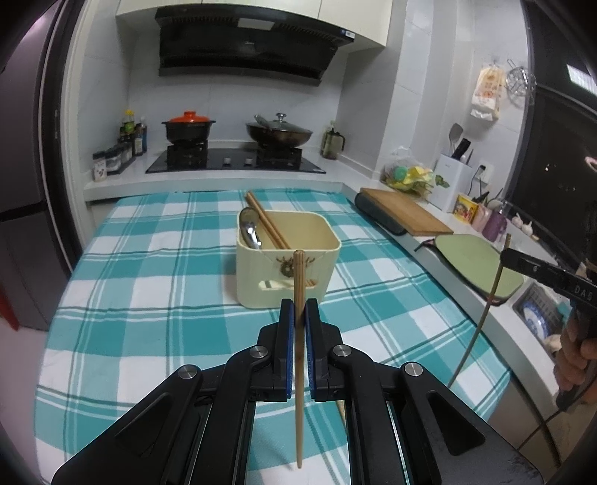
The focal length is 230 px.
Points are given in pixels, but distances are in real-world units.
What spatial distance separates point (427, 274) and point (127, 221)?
84.2 cm

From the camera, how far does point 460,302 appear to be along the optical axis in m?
0.433

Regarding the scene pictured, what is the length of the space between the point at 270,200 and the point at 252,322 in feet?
1.599

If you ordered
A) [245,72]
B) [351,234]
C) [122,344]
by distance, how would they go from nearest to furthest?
[122,344] < [351,234] < [245,72]

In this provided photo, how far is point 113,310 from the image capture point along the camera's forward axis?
29.4 cm

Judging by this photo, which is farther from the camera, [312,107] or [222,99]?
[312,107]

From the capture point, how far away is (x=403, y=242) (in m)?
0.613

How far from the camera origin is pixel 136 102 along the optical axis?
82.6 cm

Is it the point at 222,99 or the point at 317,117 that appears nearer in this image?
the point at 222,99

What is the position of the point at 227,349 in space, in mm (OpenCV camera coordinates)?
(-100, 149, 301)

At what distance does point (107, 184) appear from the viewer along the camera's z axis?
582mm

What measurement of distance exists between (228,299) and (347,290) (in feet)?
0.764

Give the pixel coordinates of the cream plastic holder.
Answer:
[287, 261]

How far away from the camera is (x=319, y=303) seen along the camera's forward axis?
1.354 feet

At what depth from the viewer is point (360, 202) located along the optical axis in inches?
30.90

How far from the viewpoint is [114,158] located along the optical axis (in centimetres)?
63.4

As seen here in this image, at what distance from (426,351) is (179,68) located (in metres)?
1.431

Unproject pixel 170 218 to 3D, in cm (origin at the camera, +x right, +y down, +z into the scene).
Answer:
(-34.8, -7.9, 56.6)
